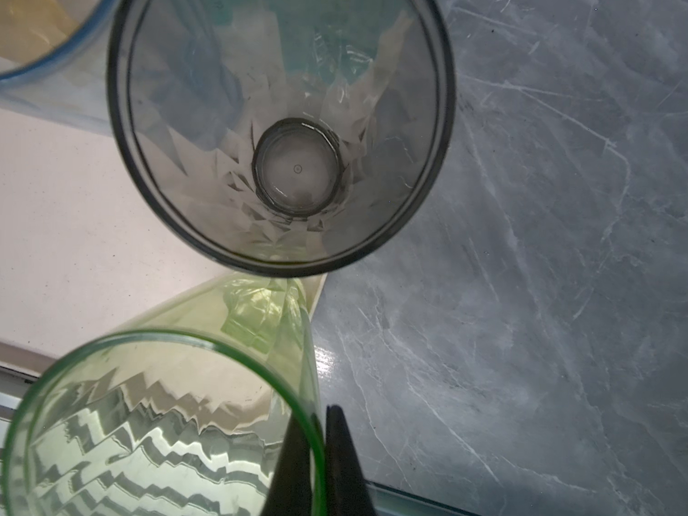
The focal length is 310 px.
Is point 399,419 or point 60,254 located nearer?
point 60,254

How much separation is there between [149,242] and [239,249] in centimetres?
15.9

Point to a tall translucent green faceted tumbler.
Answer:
(143, 408)

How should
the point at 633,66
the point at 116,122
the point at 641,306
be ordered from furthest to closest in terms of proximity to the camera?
the point at 641,306, the point at 633,66, the point at 116,122

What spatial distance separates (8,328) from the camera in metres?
0.195

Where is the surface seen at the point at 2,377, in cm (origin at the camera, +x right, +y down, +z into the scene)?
(-23.9, 7.8, 20.2)

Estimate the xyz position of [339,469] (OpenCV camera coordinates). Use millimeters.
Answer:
(-1, 44, 70)

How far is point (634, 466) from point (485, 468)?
133mm

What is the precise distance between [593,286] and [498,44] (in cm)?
18.7

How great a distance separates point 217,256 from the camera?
0.247 ft

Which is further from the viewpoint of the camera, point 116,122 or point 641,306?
point 641,306

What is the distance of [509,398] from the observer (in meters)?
0.258

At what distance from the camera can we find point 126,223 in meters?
0.197

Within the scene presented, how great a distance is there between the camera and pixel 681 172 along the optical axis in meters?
0.253

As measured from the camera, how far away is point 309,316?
0.730ft

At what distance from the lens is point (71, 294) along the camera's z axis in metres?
0.198

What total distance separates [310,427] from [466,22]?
0.254 m

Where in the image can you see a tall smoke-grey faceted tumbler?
(280,123)

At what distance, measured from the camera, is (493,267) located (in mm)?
242
